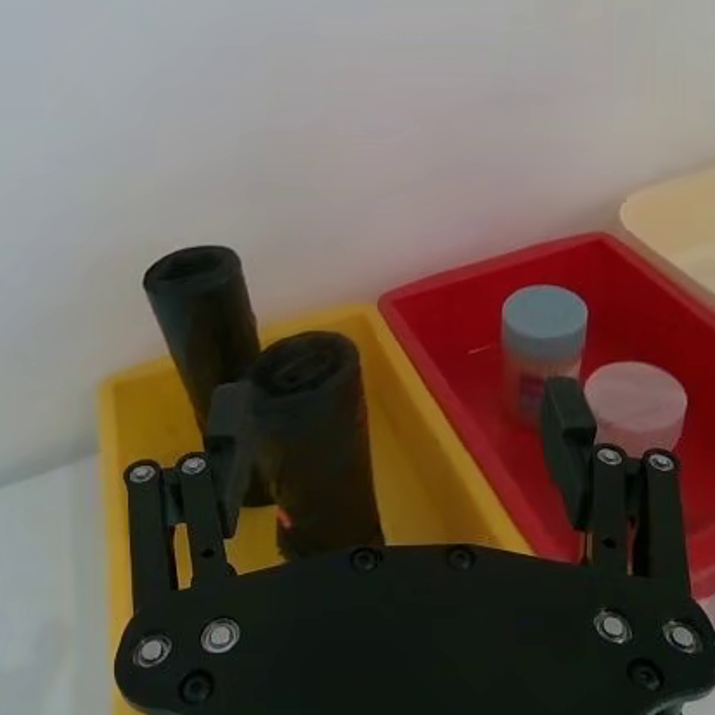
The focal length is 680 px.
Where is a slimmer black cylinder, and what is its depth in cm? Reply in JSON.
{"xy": [194, 286], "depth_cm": 31.8}
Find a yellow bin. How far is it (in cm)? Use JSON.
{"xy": [437, 499], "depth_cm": 37.7}
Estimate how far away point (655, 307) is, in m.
0.45
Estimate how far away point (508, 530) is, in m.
0.30
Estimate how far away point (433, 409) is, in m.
0.37
